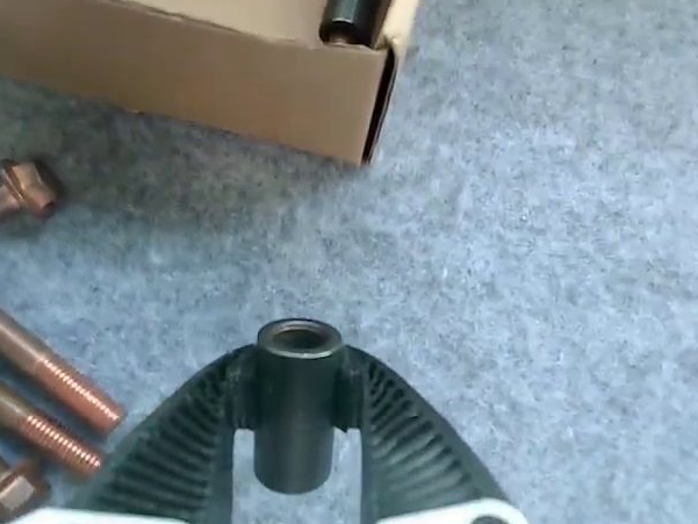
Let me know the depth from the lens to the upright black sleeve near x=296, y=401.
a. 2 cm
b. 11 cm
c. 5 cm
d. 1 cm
b

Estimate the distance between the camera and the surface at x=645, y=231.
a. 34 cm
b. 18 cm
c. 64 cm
b

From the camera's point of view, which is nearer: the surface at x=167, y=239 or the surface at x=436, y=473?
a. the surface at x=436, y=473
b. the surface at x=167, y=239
a

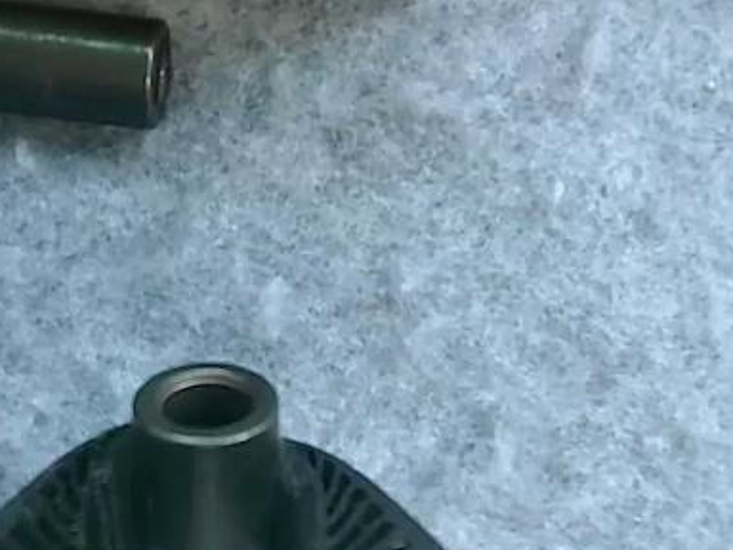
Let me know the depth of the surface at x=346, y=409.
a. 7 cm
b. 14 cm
b

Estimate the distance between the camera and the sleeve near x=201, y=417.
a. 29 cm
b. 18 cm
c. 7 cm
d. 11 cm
d

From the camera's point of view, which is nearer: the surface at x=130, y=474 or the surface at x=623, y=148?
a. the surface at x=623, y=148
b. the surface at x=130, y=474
b

